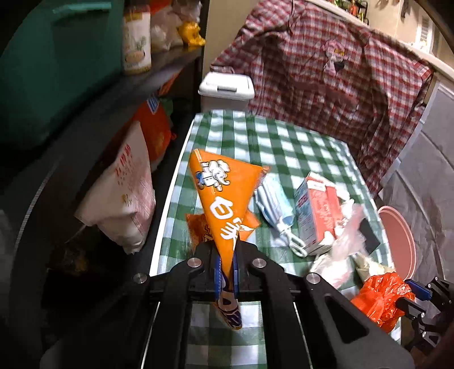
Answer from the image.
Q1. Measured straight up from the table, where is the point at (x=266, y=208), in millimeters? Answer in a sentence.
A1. It's 17 mm up.

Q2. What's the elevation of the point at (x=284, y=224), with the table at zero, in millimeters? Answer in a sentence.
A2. It's 24 mm up.

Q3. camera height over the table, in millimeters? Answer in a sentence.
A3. The camera is at 230 mm.

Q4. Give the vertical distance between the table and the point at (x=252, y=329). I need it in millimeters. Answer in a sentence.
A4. Its height is 0 mm.

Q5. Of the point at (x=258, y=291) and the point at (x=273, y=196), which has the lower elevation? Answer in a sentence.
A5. The point at (x=273, y=196) is lower.

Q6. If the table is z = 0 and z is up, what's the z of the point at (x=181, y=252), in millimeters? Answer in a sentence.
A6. It's 0 mm up.

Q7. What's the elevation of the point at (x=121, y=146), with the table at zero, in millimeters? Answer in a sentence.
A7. Its height is 24 mm.

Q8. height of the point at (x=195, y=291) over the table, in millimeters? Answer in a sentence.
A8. It's 154 mm up.

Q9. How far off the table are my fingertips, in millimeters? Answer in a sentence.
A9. I'd estimate 107 mm.

